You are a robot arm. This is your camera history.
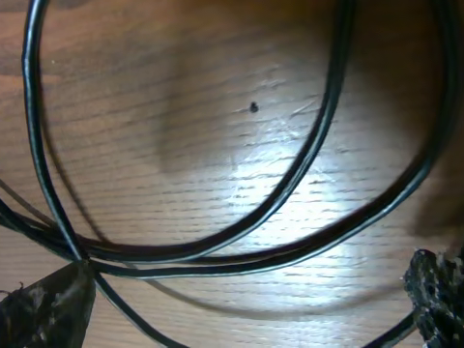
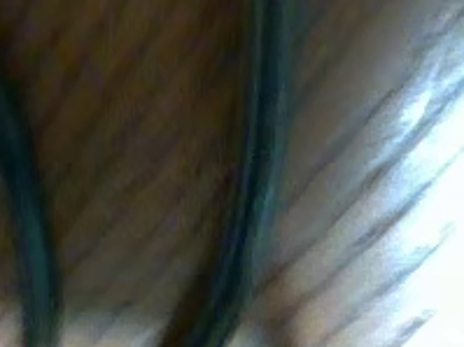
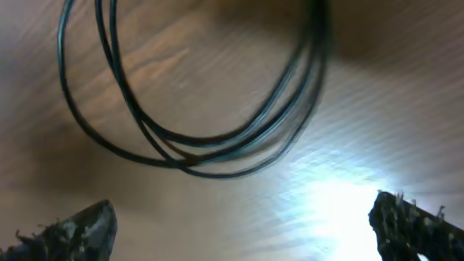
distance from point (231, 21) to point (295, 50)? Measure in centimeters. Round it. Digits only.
5
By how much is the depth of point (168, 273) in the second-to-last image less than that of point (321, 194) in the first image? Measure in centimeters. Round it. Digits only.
2
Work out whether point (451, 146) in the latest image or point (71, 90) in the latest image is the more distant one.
point (71, 90) in the latest image
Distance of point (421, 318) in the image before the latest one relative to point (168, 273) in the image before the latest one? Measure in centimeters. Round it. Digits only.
3
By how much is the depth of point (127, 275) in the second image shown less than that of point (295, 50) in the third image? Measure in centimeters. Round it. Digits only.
8
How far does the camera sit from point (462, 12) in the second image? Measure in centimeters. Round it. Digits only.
7
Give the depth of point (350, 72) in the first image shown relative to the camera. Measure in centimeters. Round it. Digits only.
9
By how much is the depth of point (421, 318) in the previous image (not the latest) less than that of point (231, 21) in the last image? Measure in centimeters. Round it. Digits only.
9
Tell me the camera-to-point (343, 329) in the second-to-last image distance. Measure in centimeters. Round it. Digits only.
9
